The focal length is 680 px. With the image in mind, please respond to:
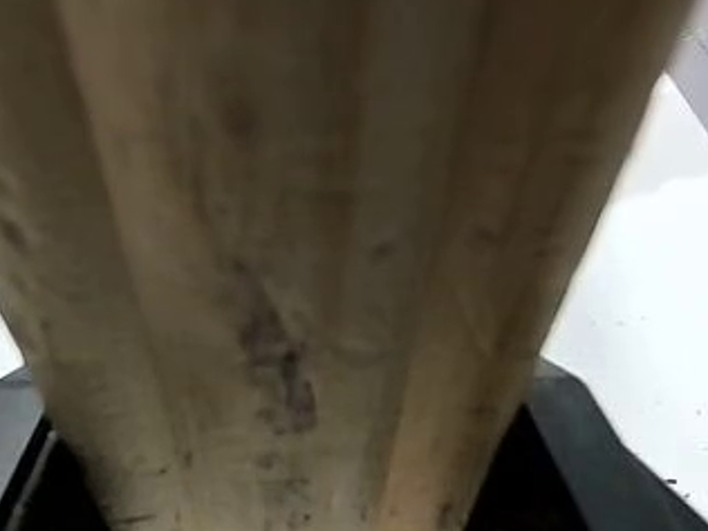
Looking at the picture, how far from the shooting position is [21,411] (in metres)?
0.061

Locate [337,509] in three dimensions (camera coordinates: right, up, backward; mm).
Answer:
(-2, -24, -65)

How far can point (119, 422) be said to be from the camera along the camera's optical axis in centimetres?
5.9

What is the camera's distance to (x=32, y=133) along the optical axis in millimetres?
44

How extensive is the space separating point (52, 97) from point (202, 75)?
10mm

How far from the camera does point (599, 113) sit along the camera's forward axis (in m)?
0.047

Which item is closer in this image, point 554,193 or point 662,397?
point 554,193

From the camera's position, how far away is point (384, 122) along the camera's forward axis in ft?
0.149

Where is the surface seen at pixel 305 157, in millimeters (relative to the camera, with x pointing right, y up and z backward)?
(-3, 7, -46)

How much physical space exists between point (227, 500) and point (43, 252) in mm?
30

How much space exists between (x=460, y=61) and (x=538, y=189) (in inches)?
0.45

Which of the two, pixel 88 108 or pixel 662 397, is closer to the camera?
pixel 88 108

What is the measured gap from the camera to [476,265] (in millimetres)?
54

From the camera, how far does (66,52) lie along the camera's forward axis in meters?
0.041

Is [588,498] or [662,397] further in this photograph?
[662,397]

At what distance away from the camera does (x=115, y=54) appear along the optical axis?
41mm

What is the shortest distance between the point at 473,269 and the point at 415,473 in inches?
0.86

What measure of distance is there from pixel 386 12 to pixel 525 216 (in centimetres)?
1.8

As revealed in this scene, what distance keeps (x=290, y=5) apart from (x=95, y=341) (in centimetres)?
3.2

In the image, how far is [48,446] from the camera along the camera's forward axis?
0.059 meters

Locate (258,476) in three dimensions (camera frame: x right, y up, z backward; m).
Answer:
(-0.009, -0.020, -0.062)
